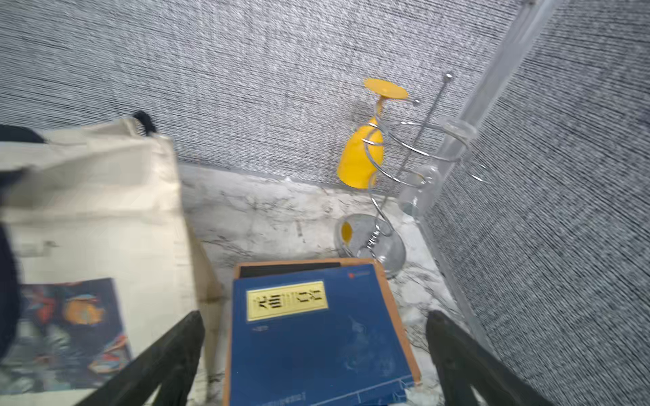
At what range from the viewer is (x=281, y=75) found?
1.480ft

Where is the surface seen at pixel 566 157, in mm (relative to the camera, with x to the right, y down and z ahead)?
(412, -63, 376)

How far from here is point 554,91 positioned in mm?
401

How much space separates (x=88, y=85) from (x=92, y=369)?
1.672ft

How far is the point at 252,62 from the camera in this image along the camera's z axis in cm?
43.9

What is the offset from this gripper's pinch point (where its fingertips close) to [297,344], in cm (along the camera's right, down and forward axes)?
(-2.3, 9.6, 15.0)

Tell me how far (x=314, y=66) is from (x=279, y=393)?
1.546 ft

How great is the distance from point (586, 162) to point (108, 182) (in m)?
0.602

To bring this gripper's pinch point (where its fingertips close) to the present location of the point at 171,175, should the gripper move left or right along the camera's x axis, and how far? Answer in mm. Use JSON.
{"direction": "left", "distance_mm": 113}

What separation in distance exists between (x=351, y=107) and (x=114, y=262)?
17.63 inches

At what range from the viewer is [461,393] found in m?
0.080

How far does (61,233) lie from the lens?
16.8 cm

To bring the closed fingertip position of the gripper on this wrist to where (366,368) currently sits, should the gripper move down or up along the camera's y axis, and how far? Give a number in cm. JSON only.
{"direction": "down", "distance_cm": 12.2}

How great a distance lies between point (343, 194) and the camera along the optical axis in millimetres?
614

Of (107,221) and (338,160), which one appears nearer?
(107,221)

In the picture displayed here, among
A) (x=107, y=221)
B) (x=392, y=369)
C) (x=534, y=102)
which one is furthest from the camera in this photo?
(x=534, y=102)

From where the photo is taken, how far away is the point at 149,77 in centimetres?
44.9

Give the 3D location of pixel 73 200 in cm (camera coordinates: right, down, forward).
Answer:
(-17.7, 0.1, 16.5)

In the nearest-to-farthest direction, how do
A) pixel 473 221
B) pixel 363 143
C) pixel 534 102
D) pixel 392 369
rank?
pixel 392 369 → pixel 363 143 → pixel 534 102 → pixel 473 221

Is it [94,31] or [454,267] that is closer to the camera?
[94,31]

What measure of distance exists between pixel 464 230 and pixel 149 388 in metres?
0.626

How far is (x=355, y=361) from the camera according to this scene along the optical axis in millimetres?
249

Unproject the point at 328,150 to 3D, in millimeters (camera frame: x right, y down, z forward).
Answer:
(25, -107, 544)

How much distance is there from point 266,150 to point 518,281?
0.560 meters

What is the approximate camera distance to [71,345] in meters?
0.183

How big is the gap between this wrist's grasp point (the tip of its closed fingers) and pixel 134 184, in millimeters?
171
